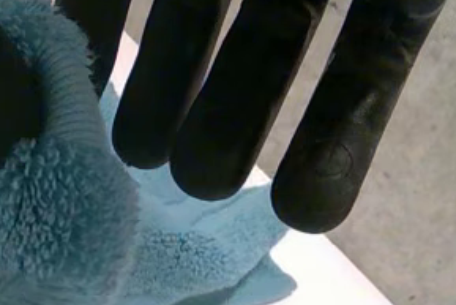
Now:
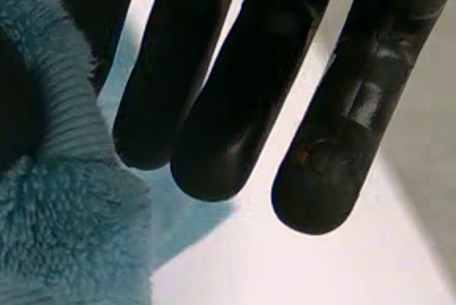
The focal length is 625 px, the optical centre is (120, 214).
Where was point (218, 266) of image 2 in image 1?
out of view
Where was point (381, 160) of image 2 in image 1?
[369, 284]
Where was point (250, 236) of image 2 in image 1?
out of view
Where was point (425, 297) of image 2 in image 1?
out of view
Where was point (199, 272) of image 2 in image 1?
out of view
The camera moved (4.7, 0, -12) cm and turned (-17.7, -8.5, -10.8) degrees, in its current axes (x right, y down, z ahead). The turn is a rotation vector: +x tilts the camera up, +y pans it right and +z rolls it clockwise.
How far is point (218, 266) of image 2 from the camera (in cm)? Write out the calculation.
Same point in image 1: out of view, so can't triangulate
Depth: about 43.0 cm
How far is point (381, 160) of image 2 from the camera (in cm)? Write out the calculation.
Same point in image 1: (369, 284)
Lens distortion: small
Without the rotation = (369, 284) rotated by (17.7, 8.5, 10.8) degrees = (484, 147)
Shift in x = 484 - 381 = 103 px
Pixels from centre = 484 - 120 = 364 px
Depth = (focal length * move right - pixels from centre * move ahead) / shift = (625 * 4.7 - 364 * (-12)) / 103 = (2937.5 - (-4368)) / 103 = 7305.5 / 103 = 70.9 cm
